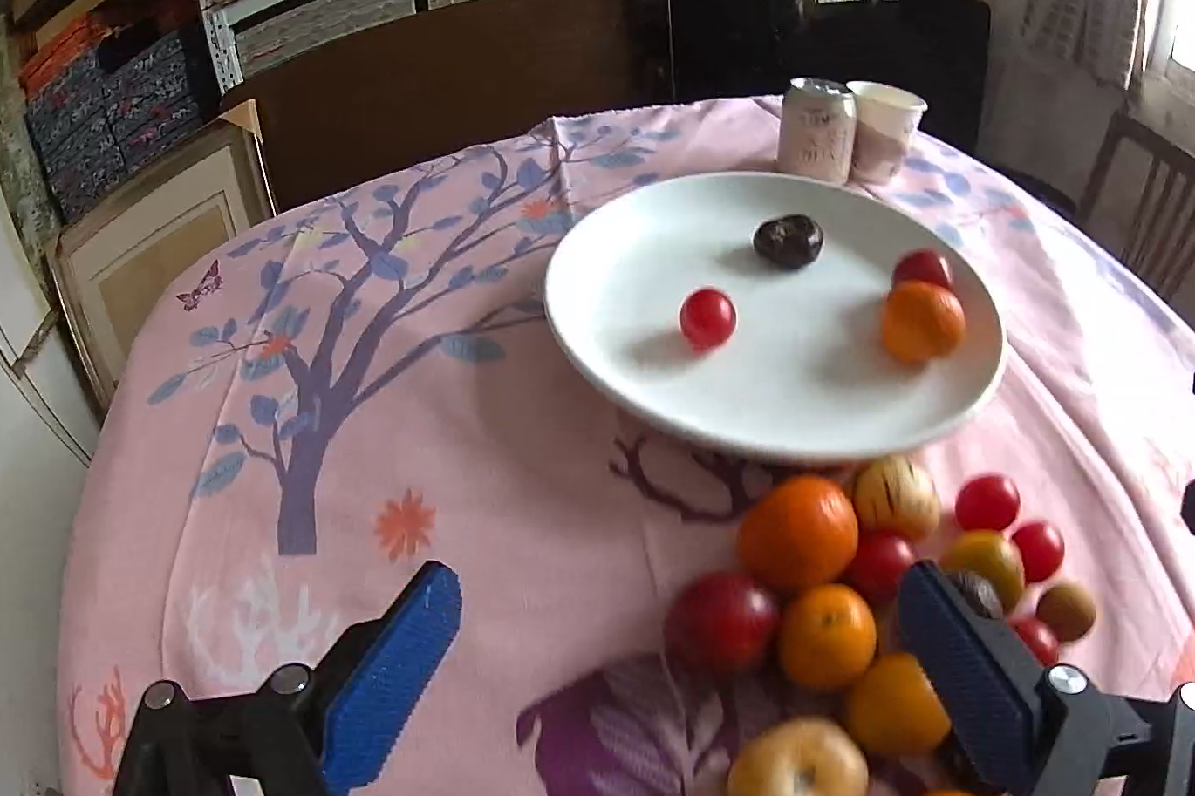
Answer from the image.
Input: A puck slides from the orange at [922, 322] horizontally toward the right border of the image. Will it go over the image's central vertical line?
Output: no
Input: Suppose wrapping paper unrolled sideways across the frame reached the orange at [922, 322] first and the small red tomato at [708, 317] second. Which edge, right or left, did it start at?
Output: right
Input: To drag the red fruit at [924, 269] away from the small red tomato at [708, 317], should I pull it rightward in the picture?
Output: yes
